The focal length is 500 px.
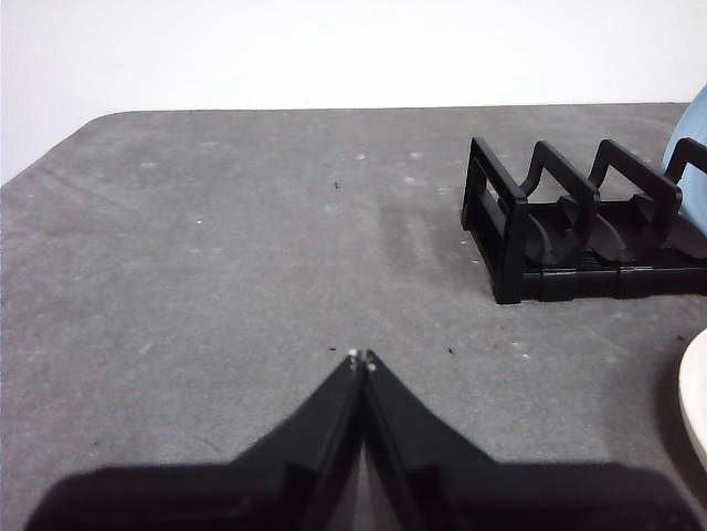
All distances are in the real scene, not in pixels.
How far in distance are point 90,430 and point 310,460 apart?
228 mm

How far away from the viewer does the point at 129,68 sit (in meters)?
0.71

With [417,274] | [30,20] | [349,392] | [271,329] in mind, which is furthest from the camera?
[30,20]

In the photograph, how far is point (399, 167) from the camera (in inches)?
21.74

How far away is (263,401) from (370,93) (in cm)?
57.7

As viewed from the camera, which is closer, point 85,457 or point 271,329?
point 85,457

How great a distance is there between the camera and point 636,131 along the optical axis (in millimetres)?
650

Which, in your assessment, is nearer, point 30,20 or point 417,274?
point 417,274

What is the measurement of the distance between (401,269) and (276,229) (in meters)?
0.12

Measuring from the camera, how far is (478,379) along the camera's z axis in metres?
0.29

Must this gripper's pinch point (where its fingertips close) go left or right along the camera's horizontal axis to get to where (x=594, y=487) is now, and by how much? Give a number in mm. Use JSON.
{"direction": "right", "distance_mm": 25}

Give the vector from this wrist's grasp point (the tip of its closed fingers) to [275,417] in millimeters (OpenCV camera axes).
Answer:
(-45, 53, 131)

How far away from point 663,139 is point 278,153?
0.47 meters

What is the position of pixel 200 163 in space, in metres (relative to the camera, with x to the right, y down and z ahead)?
(-0.180, -0.115, 0.561)

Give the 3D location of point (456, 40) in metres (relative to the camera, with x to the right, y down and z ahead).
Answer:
(0.133, -0.318, 0.709)

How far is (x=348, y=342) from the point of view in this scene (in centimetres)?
31.3

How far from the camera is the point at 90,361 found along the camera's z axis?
29.9 centimetres

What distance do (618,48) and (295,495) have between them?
0.83 meters

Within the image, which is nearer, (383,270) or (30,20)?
(383,270)

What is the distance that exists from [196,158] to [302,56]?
245 millimetres

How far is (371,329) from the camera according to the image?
325mm

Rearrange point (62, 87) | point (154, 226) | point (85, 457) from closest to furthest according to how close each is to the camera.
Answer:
point (85, 457)
point (154, 226)
point (62, 87)

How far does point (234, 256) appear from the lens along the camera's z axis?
0.40 metres

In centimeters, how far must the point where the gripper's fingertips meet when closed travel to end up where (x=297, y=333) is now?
19.2

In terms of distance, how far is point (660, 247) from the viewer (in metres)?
0.34

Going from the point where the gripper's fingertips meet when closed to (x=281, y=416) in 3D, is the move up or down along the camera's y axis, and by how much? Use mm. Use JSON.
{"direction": "down", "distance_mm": 52}

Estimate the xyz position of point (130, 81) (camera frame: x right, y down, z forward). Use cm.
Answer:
(-32.8, -26.3, 71.8)
